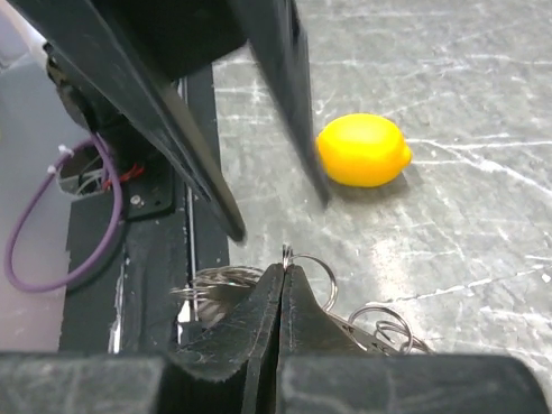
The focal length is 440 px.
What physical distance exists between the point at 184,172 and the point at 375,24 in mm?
524

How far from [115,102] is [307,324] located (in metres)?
0.089

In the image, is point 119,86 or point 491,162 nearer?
point 119,86

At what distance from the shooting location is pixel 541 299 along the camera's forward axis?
329 mm

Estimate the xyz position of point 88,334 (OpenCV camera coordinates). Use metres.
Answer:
(-0.163, 0.111, 0.388)

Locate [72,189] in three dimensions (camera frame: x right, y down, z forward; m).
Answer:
(-0.225, -0.020, 0.500)

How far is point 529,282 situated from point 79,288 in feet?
1.295

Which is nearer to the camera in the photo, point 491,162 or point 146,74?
point 146,74

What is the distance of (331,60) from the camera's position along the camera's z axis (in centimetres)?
55.6

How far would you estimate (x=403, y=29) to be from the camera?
1.854ft

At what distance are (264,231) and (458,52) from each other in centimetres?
32.5

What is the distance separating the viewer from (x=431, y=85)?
0.493 m

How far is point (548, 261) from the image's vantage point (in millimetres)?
345

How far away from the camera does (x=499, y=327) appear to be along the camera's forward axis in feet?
1.060

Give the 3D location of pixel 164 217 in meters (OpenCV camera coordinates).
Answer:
(-0.113, 0.010, 0.455)

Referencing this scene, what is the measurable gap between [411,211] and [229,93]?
281 mm

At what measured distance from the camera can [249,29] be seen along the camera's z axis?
12.8 centimetres

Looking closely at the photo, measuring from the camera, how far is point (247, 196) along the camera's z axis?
0.452 metres

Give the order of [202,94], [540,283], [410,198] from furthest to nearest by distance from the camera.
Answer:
1. [202,94]
2. [410,198]
3. [540,283]

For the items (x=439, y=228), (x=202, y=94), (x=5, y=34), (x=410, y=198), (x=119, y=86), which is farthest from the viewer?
(x=5, y=34)

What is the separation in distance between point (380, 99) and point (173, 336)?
0.333 metres

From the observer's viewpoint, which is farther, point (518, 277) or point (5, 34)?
point (5, 34)

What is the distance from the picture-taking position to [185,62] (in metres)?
0.180
